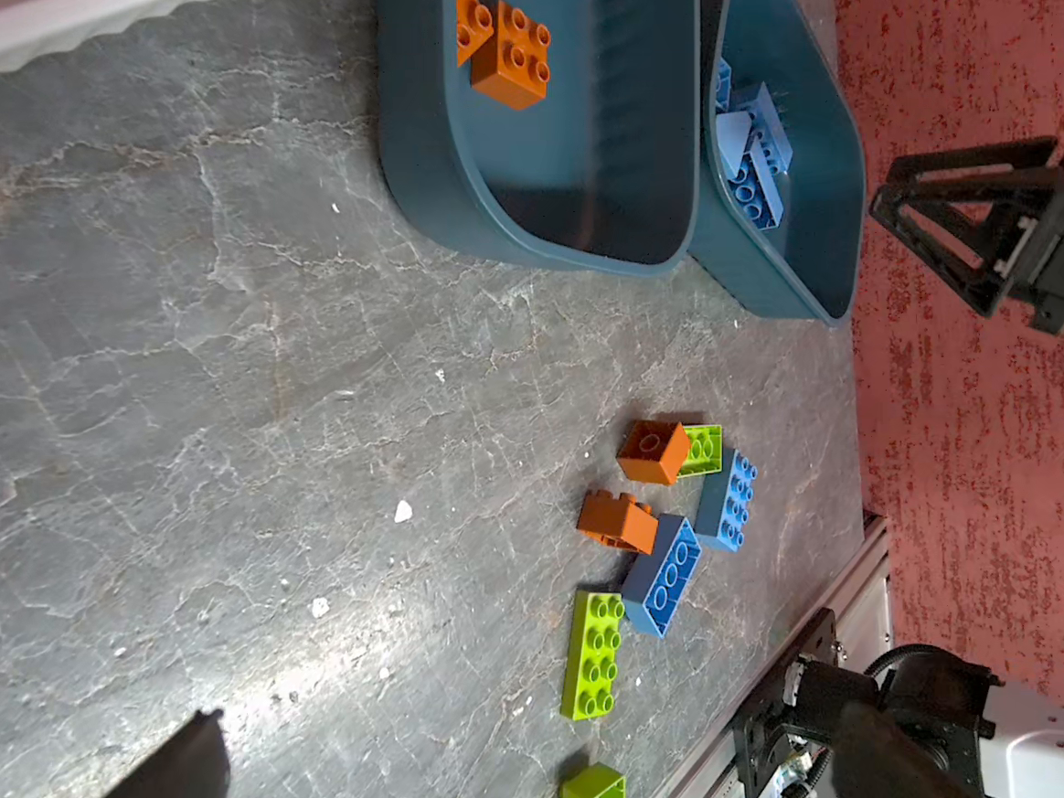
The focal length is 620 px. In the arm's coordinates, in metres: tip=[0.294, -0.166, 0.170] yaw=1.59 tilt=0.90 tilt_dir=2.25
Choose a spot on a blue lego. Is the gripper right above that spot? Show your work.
Blue lego: at (663, 569)
Where the gripper would land: (187, 569)
Gap right in the picture: about 0.259 m
Gap up in the picture: about -0.040 m
Picture right, in the arm's axes = (cos(yaw), sin(yaw)) = (cos(1.59), sin(1.59)) = (-0.019, 1.000)
Picture up, in the arm's axes = (-sin(yaw), cos(yaw)) = (-1.000, -0.019)
Move = gap right * picture right + gap up * picture up = 0.259 * (-0.019, 1.000) + (-0.040) * (-1.000, -0.019) = (0.035, 0.260) m
Target = tip + move = (0.294, -0.166) + (0.035, 0.260) = (0.329, 0.094) m
Length of the move = sqrt(0.035^2 + 0.260^2) = 0.262 m
Lined up (within 0.02 m)? 0.262 >= 0.02, so no
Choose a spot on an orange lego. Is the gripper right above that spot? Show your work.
Orange lego: at (621, 524)
Where the gripper would land: (187, 569)
Gap right in the picture: about 0.209 m
Gap up in the picture: about -0.008 m (measured in the arm's xy plane; from this camera angle, the point appears above the landing spot)
Picture right, in the arm's axes = (cos(yaw), sin(yaw)) = (cos(1.59), sin(1.59)) = (-0.019, 1.000)
Picture up, in the arm's axes = (-sin(yaw), cos(yaw)) = (-1.000, -0.019)
Move = gap right * picture right + gap up * picture up = 0.209 * (-0.019, 1.000) + (-0.008) * (-1.000, -0.019) = (0.004, 0.209) m
Target = tip + move = (0.294, -0.166) + (0.004, 0.209) = (0.298, 0.043) m
Length of the move = sqrt(0.004^2 + 0.209^2) = 0.209 m
Lined up (within 0.02 m)? 0.209 >= 0.02, so no
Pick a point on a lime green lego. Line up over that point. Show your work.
Lime green lego: at (596, 787)
Where the gripper would land: (187, 569)
Gap right in the picture: about 0.201 m
Gap up in the picture: about -0.142 m
Picture right, in the arm's axes = (cos(yaw), sin(yaw)) = (cos(1.59), sin(1.59)) = (-0.019, 1.000)
Picture up, in the arm's axes = (-sin(yaw), cos(yaw)) = (-1.000, -0.019)
Move = gap right * picture right + gap up * picture up = 0.201 * (-0.019, 1.000) + (-0.142) * (-1.000, -0.019) = (0.138, 0.204) m
Target = tip + move = (0.294, -0.166) + (0.138, 0.204) = (0.432, 0.038) m
Length of the move = sqrt(0.138^2 + 0.204^2) = 0.246 m
Lined up to begin with (within 0.02 m)? 0.246 >= 0.02, so no
